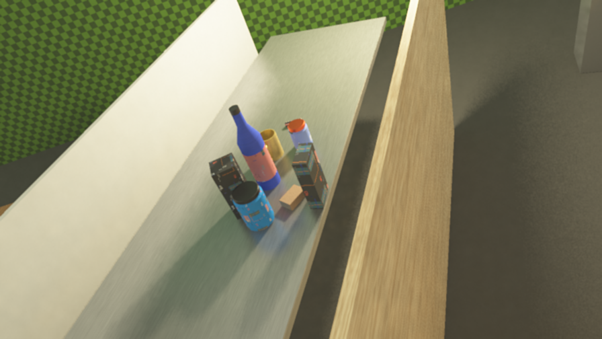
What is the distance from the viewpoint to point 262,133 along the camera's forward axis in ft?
4.670

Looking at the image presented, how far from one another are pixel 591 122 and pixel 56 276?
97.88 inches

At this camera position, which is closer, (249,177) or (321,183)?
(321,183)

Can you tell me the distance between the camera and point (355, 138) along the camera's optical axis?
103.20 inches

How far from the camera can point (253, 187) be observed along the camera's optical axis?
45.16 inches

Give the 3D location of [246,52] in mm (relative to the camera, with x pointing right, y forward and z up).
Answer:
(-304, 2276, 651)

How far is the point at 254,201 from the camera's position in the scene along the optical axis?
3.710 feet

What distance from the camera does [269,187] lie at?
1.315 m

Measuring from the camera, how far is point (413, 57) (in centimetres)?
99.0

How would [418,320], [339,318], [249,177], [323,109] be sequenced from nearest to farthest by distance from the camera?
[339,318]
[418,320]
[249,177]
[323,109]

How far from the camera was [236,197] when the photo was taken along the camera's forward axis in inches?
44.87

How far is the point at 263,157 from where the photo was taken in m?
1.248

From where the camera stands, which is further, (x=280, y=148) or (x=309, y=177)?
(x=280, y=148)

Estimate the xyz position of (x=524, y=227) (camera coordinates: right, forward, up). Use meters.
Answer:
(0.982, 1.801, -0.255)

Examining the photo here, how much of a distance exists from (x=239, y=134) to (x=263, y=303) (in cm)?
47.9

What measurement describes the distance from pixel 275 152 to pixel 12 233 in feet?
2.606

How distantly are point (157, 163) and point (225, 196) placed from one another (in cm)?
57.2
